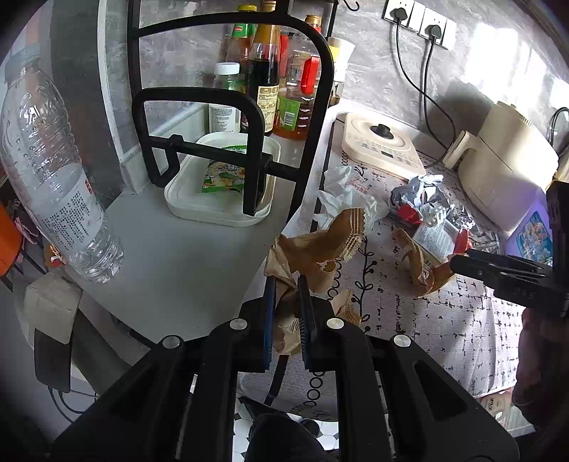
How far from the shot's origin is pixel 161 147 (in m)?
0.21

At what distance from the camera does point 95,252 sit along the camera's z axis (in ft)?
0.47

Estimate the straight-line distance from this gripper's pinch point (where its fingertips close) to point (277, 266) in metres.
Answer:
0.01

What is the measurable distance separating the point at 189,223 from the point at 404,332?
0.838 feet

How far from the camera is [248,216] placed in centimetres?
22.2

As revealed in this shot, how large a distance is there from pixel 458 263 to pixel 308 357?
0.632ft

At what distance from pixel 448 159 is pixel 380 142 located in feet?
0.65

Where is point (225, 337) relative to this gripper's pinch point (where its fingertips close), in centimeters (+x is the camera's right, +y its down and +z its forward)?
(-2.0, 0.3, -6.3)

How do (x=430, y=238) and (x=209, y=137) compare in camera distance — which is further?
(x=209, y=137)

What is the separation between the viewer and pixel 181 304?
0.17m

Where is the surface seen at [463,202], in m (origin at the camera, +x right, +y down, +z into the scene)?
(0.396, -0.057, 0.359)

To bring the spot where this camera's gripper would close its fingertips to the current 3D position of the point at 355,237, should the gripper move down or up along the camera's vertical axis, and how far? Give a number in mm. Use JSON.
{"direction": "up", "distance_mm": 30}

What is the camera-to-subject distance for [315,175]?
30.7 cm

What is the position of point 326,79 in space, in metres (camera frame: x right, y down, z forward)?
(0.030, -0.105, 0.126)

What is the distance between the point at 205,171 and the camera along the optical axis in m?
0.25

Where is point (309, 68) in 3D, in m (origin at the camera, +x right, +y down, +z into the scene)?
(0.042, -0.255, 0.280)

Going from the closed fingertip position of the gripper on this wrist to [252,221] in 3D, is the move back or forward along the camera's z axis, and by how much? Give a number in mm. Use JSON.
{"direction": "forward", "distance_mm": 96}

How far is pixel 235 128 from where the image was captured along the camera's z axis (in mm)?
342

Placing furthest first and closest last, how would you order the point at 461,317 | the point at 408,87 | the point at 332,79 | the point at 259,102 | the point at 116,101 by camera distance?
the point at 408,87 > the point at 259,102 > the point at 461,317 > the point at 116,101 > the point at 332,79

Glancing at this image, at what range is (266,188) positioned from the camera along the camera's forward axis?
0.25m

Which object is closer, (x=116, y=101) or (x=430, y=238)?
(x=116, y=101)

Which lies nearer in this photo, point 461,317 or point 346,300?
point 346,300

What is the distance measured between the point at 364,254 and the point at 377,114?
0.42 metres

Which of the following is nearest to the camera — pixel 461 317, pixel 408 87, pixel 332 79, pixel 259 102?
pixel 332 79

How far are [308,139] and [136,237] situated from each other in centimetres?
20.5

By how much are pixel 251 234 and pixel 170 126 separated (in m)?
0.21

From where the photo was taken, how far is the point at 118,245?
0.17m
